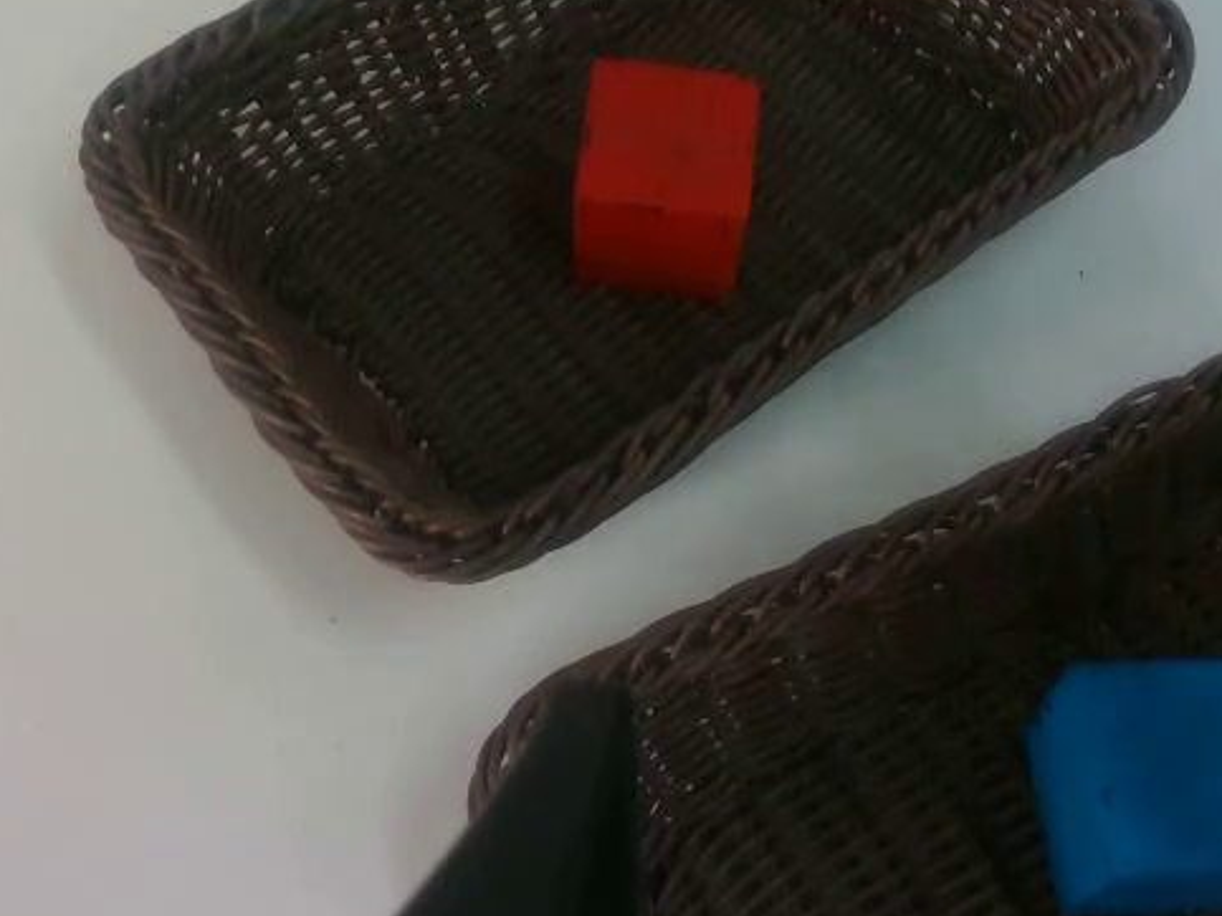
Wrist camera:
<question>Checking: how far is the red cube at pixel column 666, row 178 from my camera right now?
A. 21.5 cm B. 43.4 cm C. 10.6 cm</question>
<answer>B.</answer>
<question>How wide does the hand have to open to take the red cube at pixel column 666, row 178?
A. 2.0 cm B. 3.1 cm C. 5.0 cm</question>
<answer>C.</answer>
